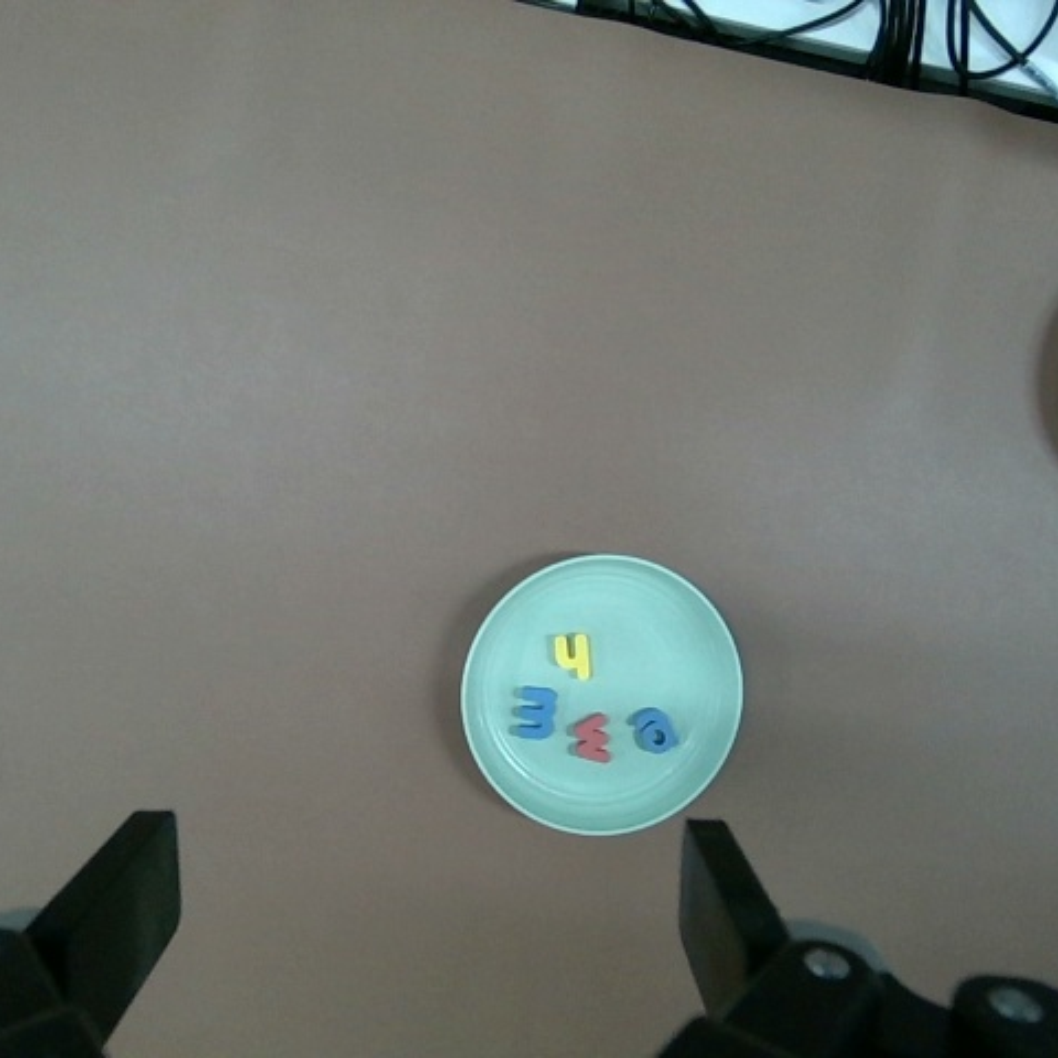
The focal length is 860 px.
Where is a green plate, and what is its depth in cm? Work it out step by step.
Location: (662, 651)
Edge pixels: (461, 695), (741, 695)
Size in the image = 741 − 461 = 280 px
True size ≈ 19.8 cm
Distance from the camera = focal length × true size ÷ size in the image = 860 × 19.8 ÷ 280 = 60.8 cm
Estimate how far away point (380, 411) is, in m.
0.603
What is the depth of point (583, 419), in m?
0.613
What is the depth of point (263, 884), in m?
0.616
